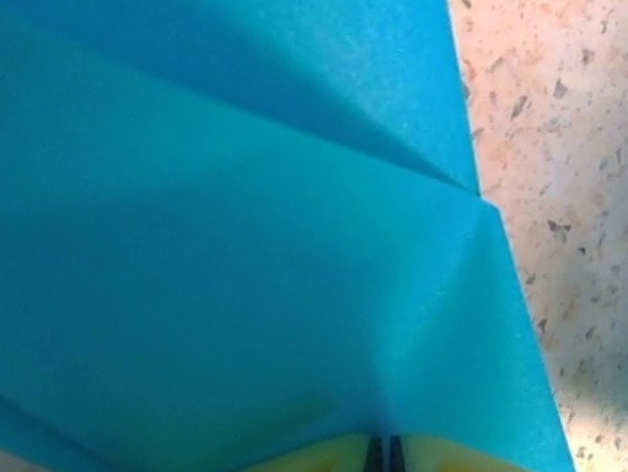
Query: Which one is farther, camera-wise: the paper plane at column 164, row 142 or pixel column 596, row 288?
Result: Pixel column 596, row 288
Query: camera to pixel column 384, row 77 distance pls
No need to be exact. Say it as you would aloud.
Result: Seven centimetres
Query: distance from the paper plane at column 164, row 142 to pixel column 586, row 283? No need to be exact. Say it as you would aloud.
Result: Eight centimetres
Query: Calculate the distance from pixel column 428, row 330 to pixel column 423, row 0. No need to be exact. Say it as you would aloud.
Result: Four centimetres
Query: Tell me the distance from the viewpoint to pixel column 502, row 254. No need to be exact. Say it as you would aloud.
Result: Nine centimetres
